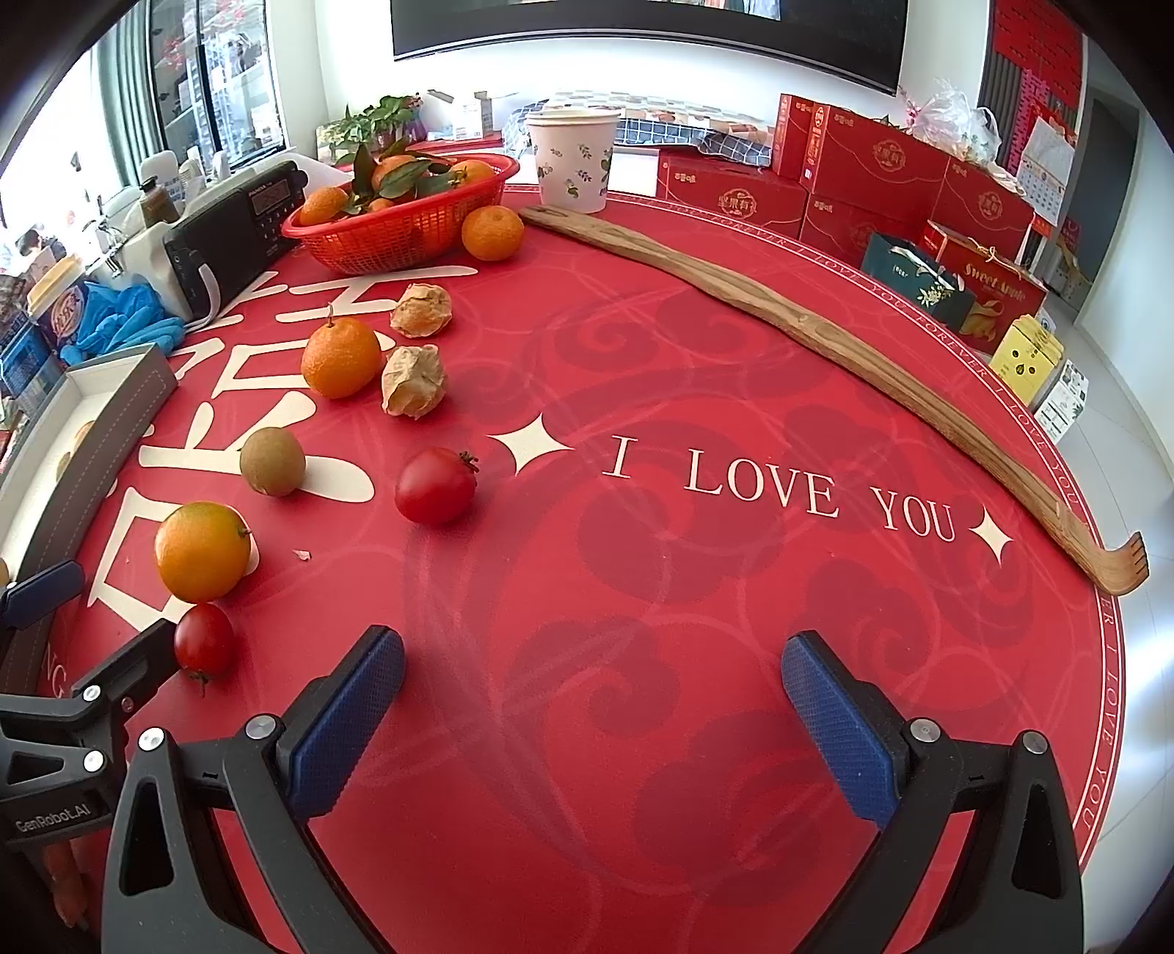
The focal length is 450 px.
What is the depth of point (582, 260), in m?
0.24
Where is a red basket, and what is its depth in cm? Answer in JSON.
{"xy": [401, 236], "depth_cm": 21.4}
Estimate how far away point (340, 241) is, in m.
0.20
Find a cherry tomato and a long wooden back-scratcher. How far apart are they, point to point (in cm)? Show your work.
Cherry tomato: at (438, 481), depth: about 12.4 cm
Long wooden back-scratcher: at (837, 346), depth: about 18.7 cm
Gap across the image: about 17.7 cm
Depth gap = 18.7 - 12.4 = 6.3 cm
Distance = sqrt(gap across the image^2 + depth gap^2) = sqrt(17.7^2 + 6.3^2) = 18.8 cm
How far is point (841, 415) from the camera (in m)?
0.17
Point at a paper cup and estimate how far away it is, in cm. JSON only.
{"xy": [572, 140], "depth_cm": 24.4}
